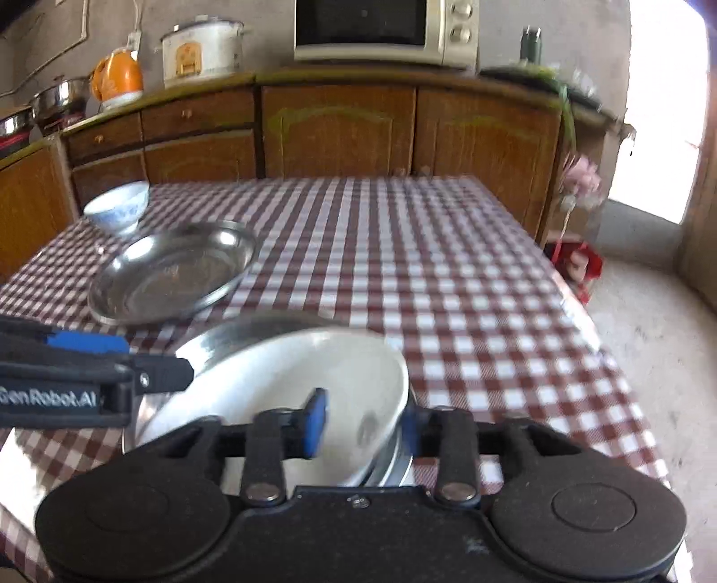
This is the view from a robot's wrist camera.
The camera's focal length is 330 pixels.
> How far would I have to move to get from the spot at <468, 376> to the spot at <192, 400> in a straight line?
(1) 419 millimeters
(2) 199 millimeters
(2) 199 millimeters
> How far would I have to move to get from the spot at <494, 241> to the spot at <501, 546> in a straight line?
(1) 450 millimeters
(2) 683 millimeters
(1) 450 millimeters
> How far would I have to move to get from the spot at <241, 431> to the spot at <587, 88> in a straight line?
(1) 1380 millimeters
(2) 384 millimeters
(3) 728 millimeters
(1) 1380 millimeters
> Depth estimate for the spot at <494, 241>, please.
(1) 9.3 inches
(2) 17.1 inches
(2) 17.1 inches
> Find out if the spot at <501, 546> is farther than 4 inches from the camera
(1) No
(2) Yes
(1) No
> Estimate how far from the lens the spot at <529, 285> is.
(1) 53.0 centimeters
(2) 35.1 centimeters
(2) 35.1 centimeters
